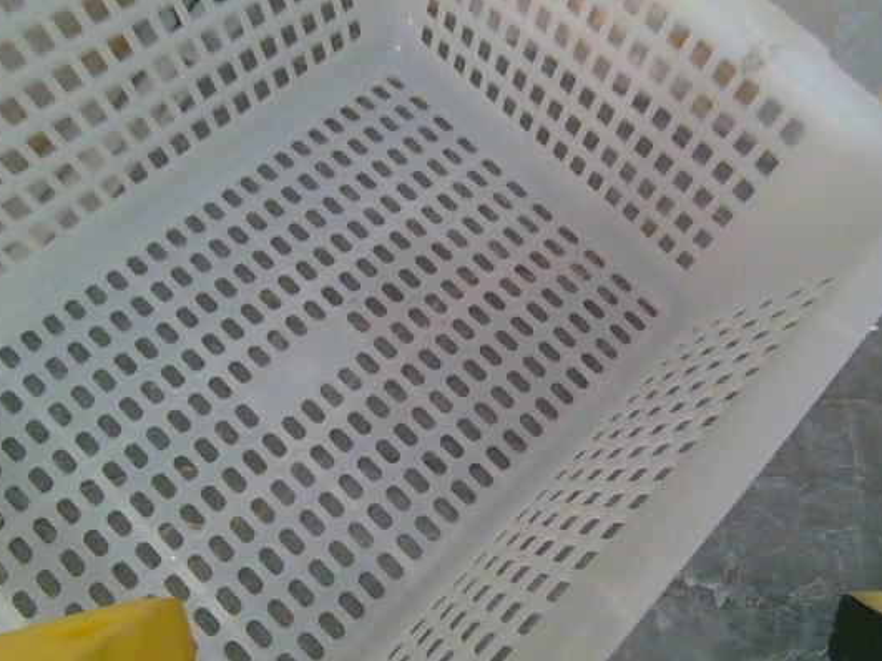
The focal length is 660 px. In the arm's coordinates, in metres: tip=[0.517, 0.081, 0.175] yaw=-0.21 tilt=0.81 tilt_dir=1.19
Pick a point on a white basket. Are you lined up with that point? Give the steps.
White basket: pixel (839, 135)
Where the gripper would land if it went straight down: (448, 624)
Error right in the image ≈ 0.115 m
Error up in the image ≈ 0.144 m
Image right, in the arm's axes = (cos(yaw), sin(yaw)) = (cos(-0.21), sin(-0.21)) = (0.978, -0.208)
Image up, in the arm's axes = (-sin(yaw), cos(yaw)) = (0.208, 0.978)
Move = error right · image right + error up · image up = 0.115 · (0.978, -0.208) + 0.144 · (0.208, 0.978) = (0.142, 0.117) m
Goal = tip + move = (0.517, 0.081) + (0.142, 0.117) = (0.659, 0.198) m
Distance to move = √(0.142² + 0.117²) = 0.184 m
Lined up (within 0.02 m)? 0.184 ≥ 0.02, so no
